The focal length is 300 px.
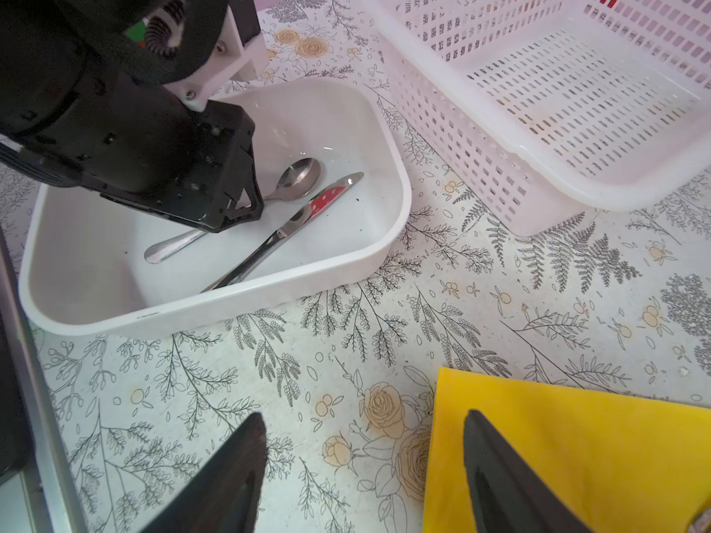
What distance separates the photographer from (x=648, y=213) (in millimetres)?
260

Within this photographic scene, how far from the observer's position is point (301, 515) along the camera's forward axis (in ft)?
0.608

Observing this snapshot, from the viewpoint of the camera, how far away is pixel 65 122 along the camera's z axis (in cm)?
11.5

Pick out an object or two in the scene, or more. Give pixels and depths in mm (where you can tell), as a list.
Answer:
- white tray (219,313)
- yellow paper napkin (566,439): 192 mm

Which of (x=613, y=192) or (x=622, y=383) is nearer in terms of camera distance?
(x=613, y=192)

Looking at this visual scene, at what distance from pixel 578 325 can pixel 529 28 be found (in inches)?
13.50

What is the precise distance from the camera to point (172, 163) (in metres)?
0.160

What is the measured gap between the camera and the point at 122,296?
241 millimetres

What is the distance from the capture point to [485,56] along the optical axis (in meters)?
0.342

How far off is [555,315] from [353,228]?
17.3 centimetres

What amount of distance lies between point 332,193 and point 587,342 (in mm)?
231

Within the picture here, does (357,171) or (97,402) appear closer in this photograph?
(97,402)

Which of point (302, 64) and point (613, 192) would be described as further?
point (302, 64)

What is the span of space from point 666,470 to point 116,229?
16.80 inches

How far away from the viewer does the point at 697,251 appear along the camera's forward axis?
0.244 metres

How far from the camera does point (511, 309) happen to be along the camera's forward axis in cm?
23.0

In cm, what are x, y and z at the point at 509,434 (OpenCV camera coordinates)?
(10.1, 10.3, 19.5)

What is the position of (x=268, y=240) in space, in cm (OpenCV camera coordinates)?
(-7.4, -2.1, 25.9)
